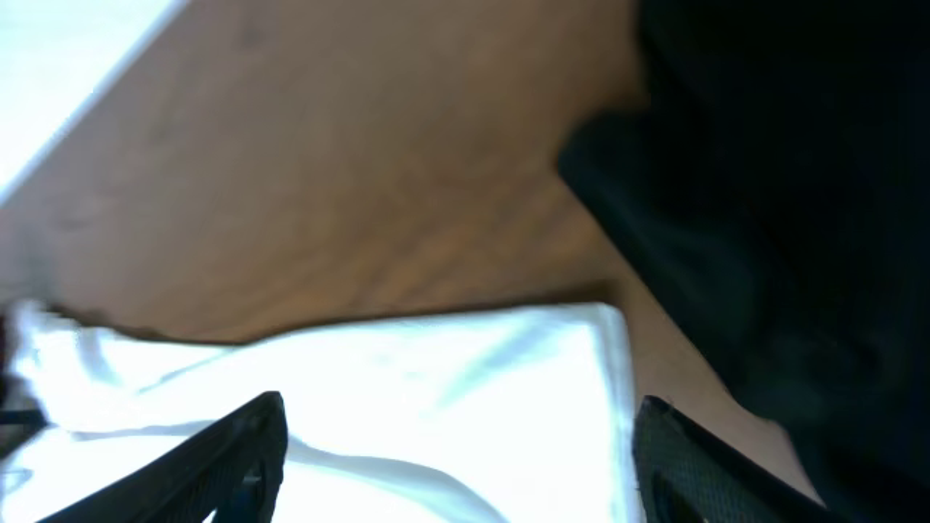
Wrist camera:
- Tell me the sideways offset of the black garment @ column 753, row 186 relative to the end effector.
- right by 10.7 cm
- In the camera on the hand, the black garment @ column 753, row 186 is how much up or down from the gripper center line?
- up by 2.4 cm
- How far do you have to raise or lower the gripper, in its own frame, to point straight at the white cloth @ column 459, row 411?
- down by 10.3 cm
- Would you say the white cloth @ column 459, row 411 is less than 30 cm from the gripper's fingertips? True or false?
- true
